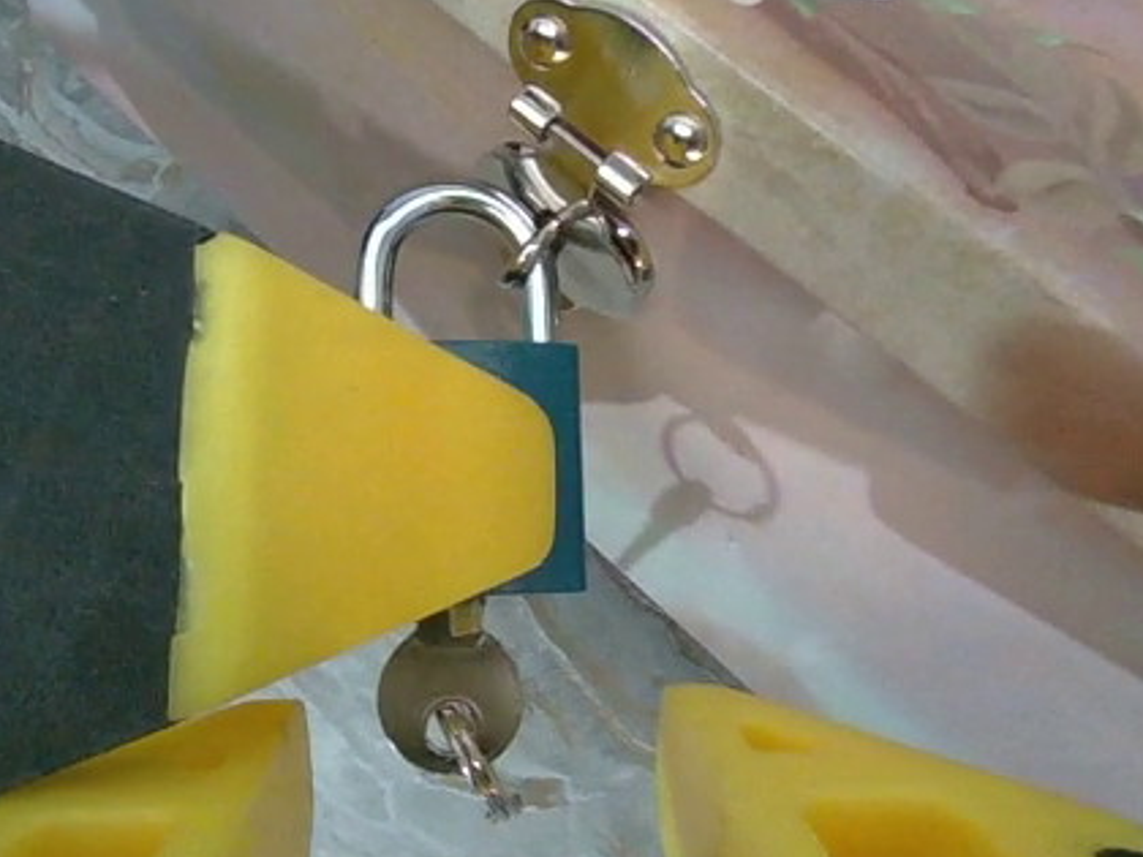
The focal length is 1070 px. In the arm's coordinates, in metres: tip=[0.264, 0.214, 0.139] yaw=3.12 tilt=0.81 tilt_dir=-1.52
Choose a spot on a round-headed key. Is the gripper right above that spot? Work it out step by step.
Round-headed key: pixel (450, 700)
Going straight down, the gripper lands at: (492, 741)
Error right in the image ≈ -0.004 m
Error up in the image ≈ 0.004 m
Image right, in the arm's axes = (cos(yaw), sin(yaw)) = (cos(3.12), sin(3.12)) = (-1.000, 0.022)
Image up, in the arm's axes = (-sin(yaw), cos(yaw)) = (-0.022, -1.000)
Move = error right × image right + error up × image up = -0.004 × (-1.000, 0.022) + 0.004 × (-0.022, -1.000) = (0.004, -0.004) m
Goal = tip + move = (0.264, 0.214) + (0.004, -0.004) = (0.268, 0.210) m
Length of the move = √(0.004² + (-0.004)²) = 0.006 m
Lined up (within 0.02 m)? 0.006 < 0.02, so yes
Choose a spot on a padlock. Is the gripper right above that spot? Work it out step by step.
Padlock: pixel (567, 472)
Going straight down, the gripper lands at: (492, 741)
Error right in the image ≈ 0.007 m
Error up in the image ≈ 0.026 m
Image right, in the arm's axes = (cos(yaw), sin(yaw)) = (cos(3.12), sin(3.12)) = (-1.000, 0.022)
Image up, in the arm's axes = (-sin(yaw), cos(yaw)) = (-0.022, -1.000)
Move = error right × image right + error up × image up = 0.007 × (-1.000, 0.022) + 0.026 × (-0.022, -1.000) = (-0.008, -0.026) m
Goal = tip + move = (0.264, 0.214) + (-0.008, -0.026) = (0.256, 0.188) m
Length of the move = √((-0.008)² + (-0.026)²) = 0.027 m
Lined up (within 0.02 m)? 0.027 ≥ 0.02, so no
